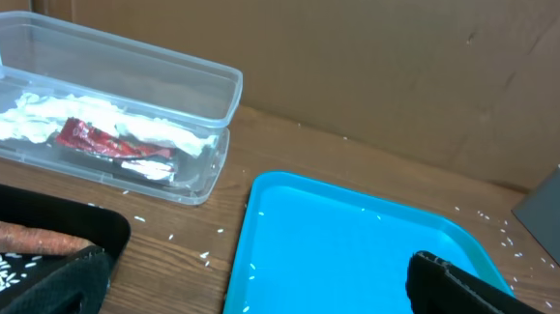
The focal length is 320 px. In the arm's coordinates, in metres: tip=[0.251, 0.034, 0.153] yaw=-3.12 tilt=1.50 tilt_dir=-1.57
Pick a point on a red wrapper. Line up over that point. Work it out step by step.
Red wrapper: pixel (94, 139)
Going straight down, the gripper lands: below the picture
Error right in the picture ≈ -0.148 m
Error up in the picture ≈ 0.232 m
Picture right, in the arm's axes = (cos(yaw), sin(yaw)) = (cos(-3.12), sin(-3.12)) = (-1.000, -0.022)
Picture up, in the arm's axes = (-sin(yaw), cos(yaw)) = (0.022, -1.000)
Move = error right · picture right + error up · picture up = -0.148 · (-1.000, -0.022) + 0.232 · (0.022, -1.000) = (0.153, -0.229) m
New position = tip + move = (0.251, 0.034) + (0.153, -0.229) = (0.404, -0.195) m
Length of the move = √(0.153² + (-0.229)²) = 0.275 m
Lined up to begin with (within 0.02 m)? 0.275 ≥ 0.02, so no
